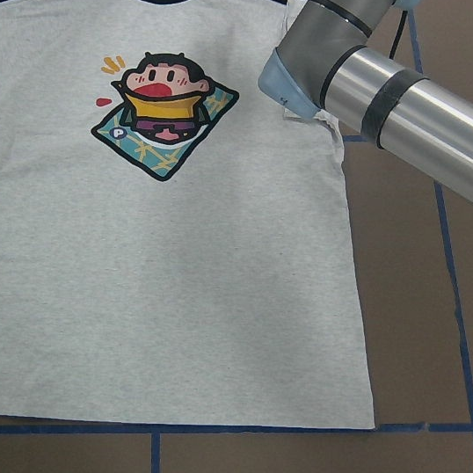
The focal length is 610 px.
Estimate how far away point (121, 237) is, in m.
0.844
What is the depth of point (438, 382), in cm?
78.4
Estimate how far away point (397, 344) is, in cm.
79.6
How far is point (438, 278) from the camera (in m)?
0.826
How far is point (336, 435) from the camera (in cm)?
75.8
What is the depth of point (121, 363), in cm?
78.5
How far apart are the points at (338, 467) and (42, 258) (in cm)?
45.8
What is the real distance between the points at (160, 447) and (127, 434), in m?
0.043
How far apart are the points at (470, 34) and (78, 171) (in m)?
0.653
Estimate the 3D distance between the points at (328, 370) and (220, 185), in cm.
28.8
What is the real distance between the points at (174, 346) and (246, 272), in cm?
13.8
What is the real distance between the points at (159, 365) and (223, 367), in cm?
8.2
